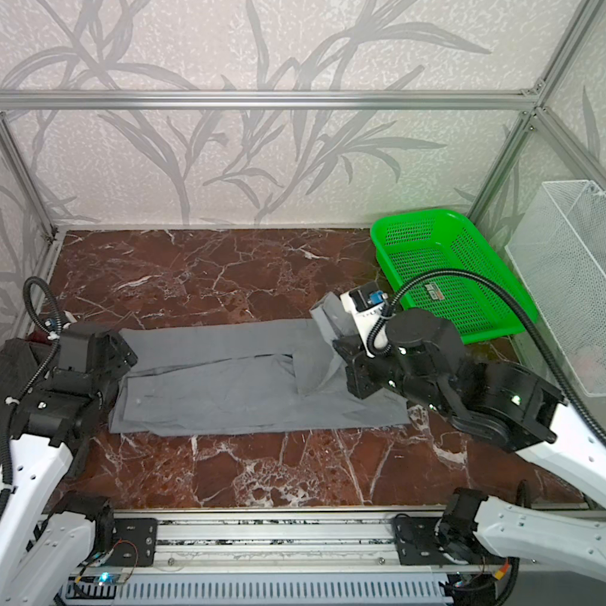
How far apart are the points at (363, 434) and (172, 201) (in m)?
0.762
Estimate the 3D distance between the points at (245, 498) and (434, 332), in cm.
52.9
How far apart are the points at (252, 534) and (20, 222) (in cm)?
91.9
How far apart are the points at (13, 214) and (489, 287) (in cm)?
107.1
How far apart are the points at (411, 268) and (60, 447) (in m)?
0.943
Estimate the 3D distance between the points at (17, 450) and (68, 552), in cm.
19.7
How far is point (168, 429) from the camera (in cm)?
86.7
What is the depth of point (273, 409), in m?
0.905
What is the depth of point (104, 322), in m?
1.060
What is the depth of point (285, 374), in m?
0.944
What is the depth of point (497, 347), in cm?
101.4
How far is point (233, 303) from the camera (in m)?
1.093
